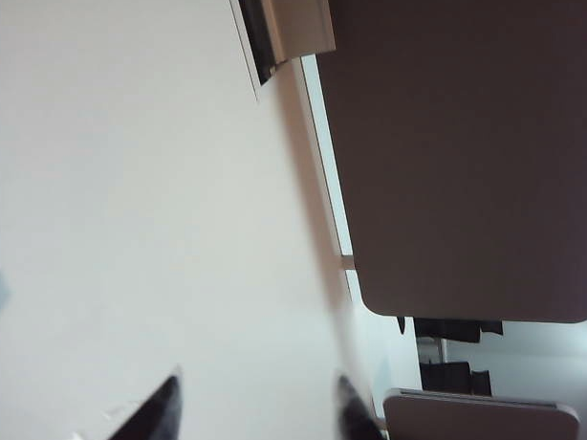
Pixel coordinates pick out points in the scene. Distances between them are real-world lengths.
Q1. How distant is the spot at pixel column 119, row 253 from the spot at pixel column 22, row 87?
A1. Approximately 9 cm

Q2. Guess how far the spot at pixel column 22, row 87 is from the lens.
A2. Approximately 18 cm

Q3. So how far is the spot at pixel column 528, row 354 from the spot at pixel column 344, row 185?
A3. Approximately 602 cm

Q4. distance the spot at pixel column 531, row 197 and the spot at pixel column 469, row 42
A4. Approximately 20 cm

Q5. The spot at pixel column 344, row 185 is how far from the camera?
A5. Approximately 58 cm

Q6. Which is the far one, the spot at pixel column 119, row 253 or the spot at pixel column 565, row 252?
A6. The spot at pixel column 565, row 252

